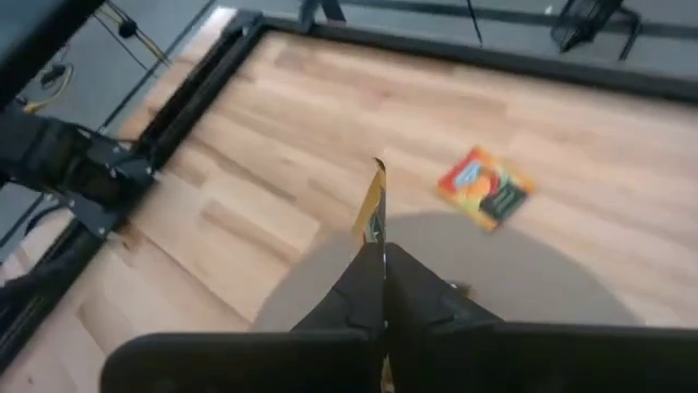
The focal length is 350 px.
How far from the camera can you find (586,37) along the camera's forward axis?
1.040 meters

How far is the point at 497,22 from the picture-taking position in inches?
60.69

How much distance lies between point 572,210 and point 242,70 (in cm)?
51.8

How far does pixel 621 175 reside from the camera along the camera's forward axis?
12.50 inches

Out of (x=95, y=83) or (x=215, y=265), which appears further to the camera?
(x=95, y=83)

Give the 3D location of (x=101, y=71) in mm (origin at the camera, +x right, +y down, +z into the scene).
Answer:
(-1852, -969, 2657)

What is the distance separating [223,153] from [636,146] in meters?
0.489

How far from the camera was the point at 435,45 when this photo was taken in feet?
1.470

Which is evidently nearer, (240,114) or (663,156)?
(663,156)

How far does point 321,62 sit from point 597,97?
355 mm

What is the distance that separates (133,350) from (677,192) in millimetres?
400

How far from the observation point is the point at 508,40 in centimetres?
147.4

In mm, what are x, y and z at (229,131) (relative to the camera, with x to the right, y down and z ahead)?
(-176, -102, 534)

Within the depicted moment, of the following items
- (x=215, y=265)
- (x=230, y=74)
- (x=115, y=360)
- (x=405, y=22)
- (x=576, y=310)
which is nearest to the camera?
(x=115, y=360)

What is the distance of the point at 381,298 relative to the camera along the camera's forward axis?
0.071 m

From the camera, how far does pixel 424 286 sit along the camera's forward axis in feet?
0.247

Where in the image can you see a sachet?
(375, 207)

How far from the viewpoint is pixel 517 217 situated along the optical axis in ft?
1.093
